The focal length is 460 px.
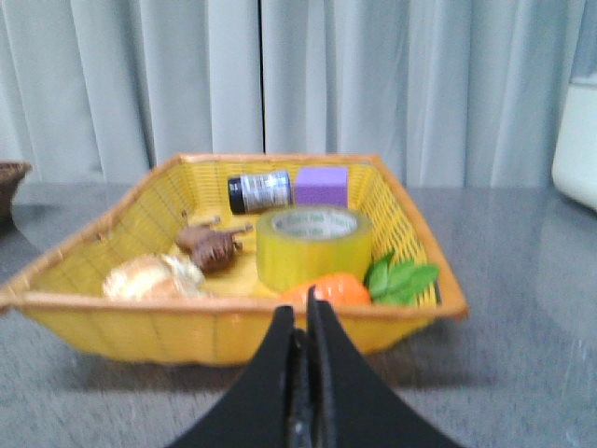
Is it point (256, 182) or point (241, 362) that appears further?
point (256, 182)

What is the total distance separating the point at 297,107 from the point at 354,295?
494 millimetres

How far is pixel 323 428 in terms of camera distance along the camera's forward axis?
0.068 metres

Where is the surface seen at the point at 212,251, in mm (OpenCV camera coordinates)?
(-79, 36, 433)

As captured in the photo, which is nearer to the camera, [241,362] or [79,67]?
[241,362]

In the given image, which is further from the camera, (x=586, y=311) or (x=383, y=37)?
(x=383, y=37)

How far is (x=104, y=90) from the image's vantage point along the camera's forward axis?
75.4cm

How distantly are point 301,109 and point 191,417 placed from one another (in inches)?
22.63

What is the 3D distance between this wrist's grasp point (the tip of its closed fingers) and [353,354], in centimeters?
3.1

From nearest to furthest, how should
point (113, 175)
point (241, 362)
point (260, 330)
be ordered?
1. point (260, 330)
2. point (241, 362)
3. point (113, 175)

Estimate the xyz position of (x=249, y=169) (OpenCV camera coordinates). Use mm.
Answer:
(-63, -60, 631)

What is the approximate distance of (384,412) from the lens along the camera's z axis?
0.225 feet

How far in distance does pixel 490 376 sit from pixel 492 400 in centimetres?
2.5

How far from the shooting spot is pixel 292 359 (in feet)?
0.292

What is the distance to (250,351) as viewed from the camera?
30.7cm

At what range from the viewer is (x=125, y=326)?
0.954 ft

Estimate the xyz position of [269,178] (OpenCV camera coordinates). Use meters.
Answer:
(-0.034, -0.045, 0.598)

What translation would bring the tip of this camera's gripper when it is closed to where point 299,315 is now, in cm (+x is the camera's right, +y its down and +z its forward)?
(-0.2, -0.9, -1.2)

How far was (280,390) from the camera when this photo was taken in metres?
0.075

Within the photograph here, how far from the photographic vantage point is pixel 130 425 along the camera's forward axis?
0.276 m

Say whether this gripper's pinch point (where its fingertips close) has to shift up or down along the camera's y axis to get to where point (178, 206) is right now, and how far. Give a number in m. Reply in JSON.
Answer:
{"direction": "up", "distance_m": 0.040}

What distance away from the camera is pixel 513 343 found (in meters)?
0.346

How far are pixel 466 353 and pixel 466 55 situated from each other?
0.530m

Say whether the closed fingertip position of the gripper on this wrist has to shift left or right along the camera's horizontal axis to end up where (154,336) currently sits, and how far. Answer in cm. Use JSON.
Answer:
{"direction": "left", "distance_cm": 9.3}

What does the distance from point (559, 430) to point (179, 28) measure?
707 millimetres

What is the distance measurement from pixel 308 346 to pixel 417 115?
715 mm

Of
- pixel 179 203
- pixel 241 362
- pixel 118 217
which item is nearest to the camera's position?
pixel 241 362
